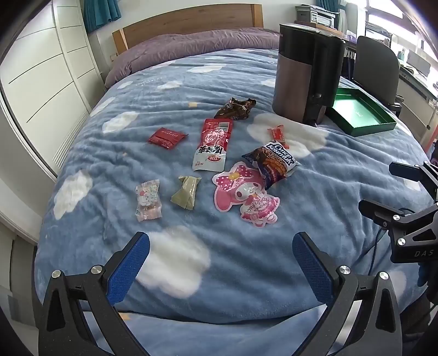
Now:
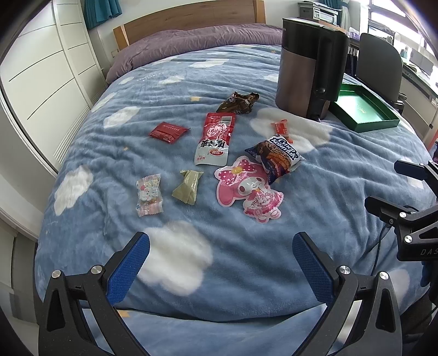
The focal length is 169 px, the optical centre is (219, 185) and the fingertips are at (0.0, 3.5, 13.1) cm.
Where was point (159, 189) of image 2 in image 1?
[158, 194]
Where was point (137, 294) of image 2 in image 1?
[137, 297]
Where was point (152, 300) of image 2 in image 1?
[152, 303]
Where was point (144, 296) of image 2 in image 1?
[144, 299]
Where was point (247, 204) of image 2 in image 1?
[244, 209]
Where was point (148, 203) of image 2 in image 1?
[147, 208]
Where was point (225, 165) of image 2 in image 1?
[222, 171]
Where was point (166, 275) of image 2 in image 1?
[165, 279]
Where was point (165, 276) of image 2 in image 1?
[165, 280]
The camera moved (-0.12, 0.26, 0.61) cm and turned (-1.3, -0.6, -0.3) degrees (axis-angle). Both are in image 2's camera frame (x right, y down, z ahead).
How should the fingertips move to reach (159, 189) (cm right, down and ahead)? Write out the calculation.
Match in image 1: (158, 194)
Lens distortion: small
Without the rotation = (158, 194) rotated by (1.3, 0.6, 0.3) degrees = (160, 190)
Disparity in x = 160 - 159 = 1 px, too small to triangulate
Estimated depth ≈ 26.8 cm
Right of the camera ≈ -10.0 cm
Down from the camera ≈ 0.7 cm
Offset = (right, down, depth) - fingertips = (-10.0, 0.7, 26.8) - (0.0, 3.5, 13.1) = (-10.0, -2.8, 13.7) cm
Between the fingers? no
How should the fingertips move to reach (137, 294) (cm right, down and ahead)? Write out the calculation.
Match in image 1: (137, 297)
Lens distortion: too large to triangulate
Estimated depth ≈ 17.3 cm
Right of the camera ≈ -11.1 cm
Down from the camera ≈ 14.8 cm
Offset = (right, down, depth) - fingertips = (-11.1, 14.8, 17.3) - (0.0, 3.5, 13.1) = (-11.1, 11.3, 4.2) cm
Between the fingers? no
